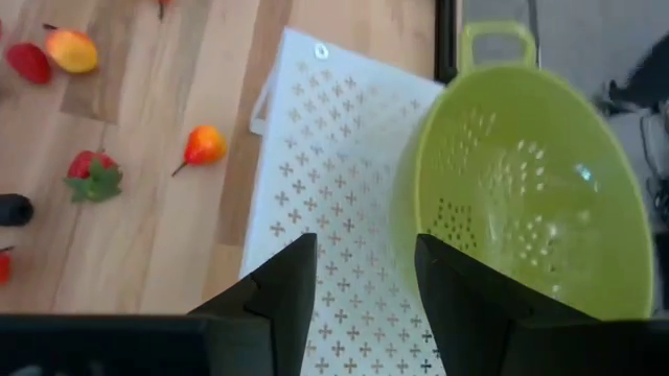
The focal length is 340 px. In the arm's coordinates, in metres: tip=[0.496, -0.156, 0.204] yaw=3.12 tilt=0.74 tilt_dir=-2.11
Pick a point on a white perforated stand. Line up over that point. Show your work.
White perforated stand: at (335, 210)
Spot straight below the gripper: (247, 269)
Error right in the image ≈ 0.020 m
Error up in the image ≈ 0.027 m
Image right, in the arm's axes = (cos(yaw), sin(yaw)) = (cos(3.12), sin(3.12)) = (-1.000, 0.022)
Image up, in the arm's axes = (-sin(yaw), cos(yaw)) = (-0.022, -1.000)
Move = error right * image right + error up * image up = 0.020 * (-1.000, 0.022) + 0.027 * (-0.022, -1.000) = (-0.021, -0.027) m
New position = tip + move = (0.496, -0.156) + (-0.021, -0.027) = (0.475, -0.183) m
Length of the move = sqrt((-0.021)^2 + (-0.027)^2) = 0.034 m
Lined up before the move (within 0.02 m)? 0.034 >= 0.02, so no
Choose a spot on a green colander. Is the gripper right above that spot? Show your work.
Green colander: at (523, 178)
Spot straight below the gripper: (247, 269)
Error right in the image ≈ 0.130 m
Error up in the image ≈ 0.050 m
Image right, in the arm's axes = (cos(yaw), sin(yaw)) = (cos(3.12), sin(3.12)) = (-1.000, 0.022)
Image up, in the arm's axes = (-sin(yaw), cos(yaw)) = (-0.022, -1.000)
Move = error right * image right + error up * image up = 0.130 * (-1.000, 0.022) + 0.050 * (-0.022, -1.000) = (-0.131, -0.047) m
New position = tip + move = (0.496, -0.156) + (-0.131, -0.047) = (0.365, -0.203) m
Length of the move = sqrt((-0.131)^2 + (-0.047)^2) = 0.139 m
Lined up (within 0.02 m)? 0.139 >= 0.02, so no
